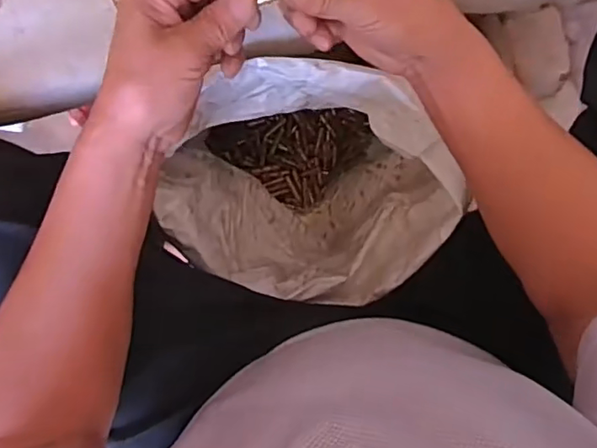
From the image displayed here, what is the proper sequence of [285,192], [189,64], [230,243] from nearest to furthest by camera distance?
[189,64], [230,243], [285,192]

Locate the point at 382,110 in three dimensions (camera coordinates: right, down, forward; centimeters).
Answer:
(7.6, -10.2, 51.3)

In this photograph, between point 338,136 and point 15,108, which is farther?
point 338,136

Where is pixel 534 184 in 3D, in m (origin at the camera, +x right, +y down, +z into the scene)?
(0.171, -0.029, 0.412)

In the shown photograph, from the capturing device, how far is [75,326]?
36.9 centimetres

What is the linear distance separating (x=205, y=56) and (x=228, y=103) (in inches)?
5.40

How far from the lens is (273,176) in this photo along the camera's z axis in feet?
2.724

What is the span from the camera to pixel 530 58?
93.2 cm

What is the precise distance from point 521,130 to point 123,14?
283 millimetres

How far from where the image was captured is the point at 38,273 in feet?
1.230

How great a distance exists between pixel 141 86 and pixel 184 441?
0.236 metres

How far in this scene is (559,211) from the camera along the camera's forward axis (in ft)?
1.330

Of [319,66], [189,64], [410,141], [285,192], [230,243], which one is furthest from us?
[285,192]

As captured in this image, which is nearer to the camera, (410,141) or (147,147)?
(147,147)

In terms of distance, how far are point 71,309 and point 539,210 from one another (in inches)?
13.09

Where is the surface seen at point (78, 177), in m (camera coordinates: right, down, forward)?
(-0.141, -0.030, 0.365)

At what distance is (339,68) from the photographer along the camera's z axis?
0.464 m

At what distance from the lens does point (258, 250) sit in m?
0.644

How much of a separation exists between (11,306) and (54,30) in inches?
9.31

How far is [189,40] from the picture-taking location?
1.149ft

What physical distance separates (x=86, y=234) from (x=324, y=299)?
28.8 centimetres

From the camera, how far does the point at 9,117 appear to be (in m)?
0.485

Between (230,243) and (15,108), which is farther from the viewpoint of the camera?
(230,243)
